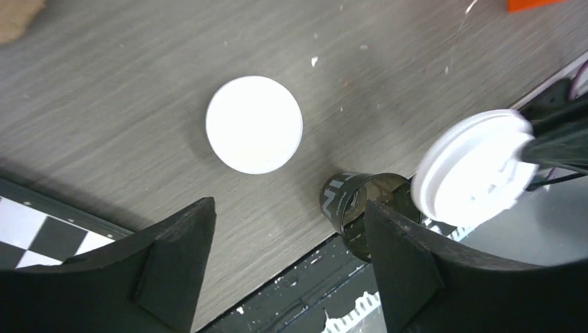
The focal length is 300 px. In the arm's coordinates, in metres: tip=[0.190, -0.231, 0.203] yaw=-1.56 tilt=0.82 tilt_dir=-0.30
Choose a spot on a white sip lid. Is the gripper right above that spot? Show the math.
White sip lid: at (472, 178)
Where the gripper would land: (244, 172)
Gap right in the image ~ 0.128 m
Gap up in the image ~ 0.007 m
Image right, in the arm's axes = (cos(yaw), sin(yaw)) = (cos(-1.56), sin(-1.56)) = (0.011, -1.000)
Image up, in the arm's axes = (-sin(yaw), cos(yaw)) = (1.000, 0.011)
Move = gap right * image right + gap up * image up = 0.128 * (0.011, -1.000) + 0.007 * (1.000, 0.011) = (0.008, -0.128) m
Goal = tip + move = (0.190, -0.231) + (0.008, -0.128) = (0.198, -0.359) m
Distance to move = sqrt(0.008**2 + (-0.128)**2) = 0.128 m
Lined up (within 0.02 m)? 0.128 >= 0.02, so no
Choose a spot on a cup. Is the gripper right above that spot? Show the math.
Cup: at (351, 187)
Where the gripper would land: (244, 172)
Gap right in the image ~ 0.096 m
Gap up in the image ~ -0.014 m
Image right, in the arm's axes = (cos(yaw), sin(yaw)) = (cos(-1.56), sin(-1.56)) = (0.011, -1.000)
Image up, in the arm's axes = (-sin(yaw), cos(yaw)) = (1.000, 0.011)
Move = gap right * image right + gap up * image up = 0.096 * (0.011, -1.000) + (-0.014) * (1.000, 0.011) = (-0.013, -0.096) m
Goal = tip + move = (0.190, -0.231) + (-0.013, -0.096) = (0.177, -0.327) m
Distance to move = sqrt((-0.013)**2 + (-0.096)**2) = 0.097 m
Lined up (within 0.02 m)? 0.097 >= 0.02, so no
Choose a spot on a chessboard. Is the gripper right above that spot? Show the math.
Chessboard: at (50, 232)
Where the gripper would land: (244, 172)
Gap right in the image ~ -0.173 m
Gap up in the image ~ -0.051 m
Image right, in the arm's axes = (cos(yaw), sin(yaw)) = (cos(-1.56), sin(-1.56)) = (0.011, -1.000)
Image up, in the arm's axes = (-sin(yaw), cos(yaw)) = (1.000, 0.011)
Move = gap right * image right + gap up * image up = -0.173 * (0.011, -1.000) + (-0.051) * (1.000, 0.011) = (-0.053, 0.172) m
Goal = tip + move = (0.190, -0.231) + (-0.053, 0.172) = (0.137, -0.059) m
Distance to move = sqrt((-0.053)**2 + 0.172**2) = 0.180 m
Lined up (within 0.02 m)? 0.180 >= 0.02, so no
